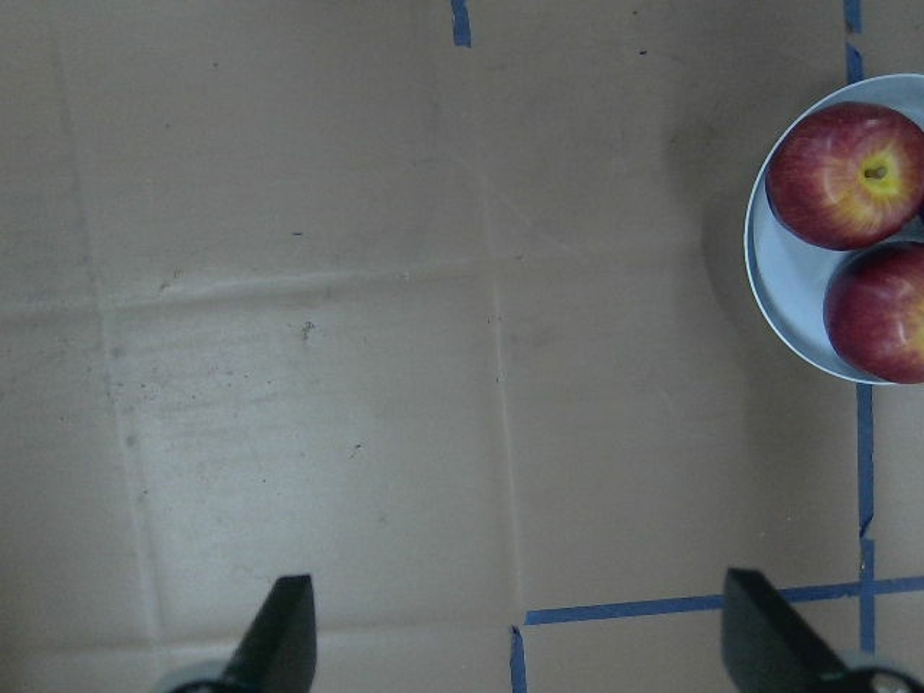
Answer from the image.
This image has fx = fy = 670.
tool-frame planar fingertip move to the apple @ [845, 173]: right: 7.1 in, then up: 5.0 in
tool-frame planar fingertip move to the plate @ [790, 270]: right: 7.3 in, then up: 3.1 in
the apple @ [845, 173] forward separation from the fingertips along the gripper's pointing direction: 7.8 in
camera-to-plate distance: 16.2 in
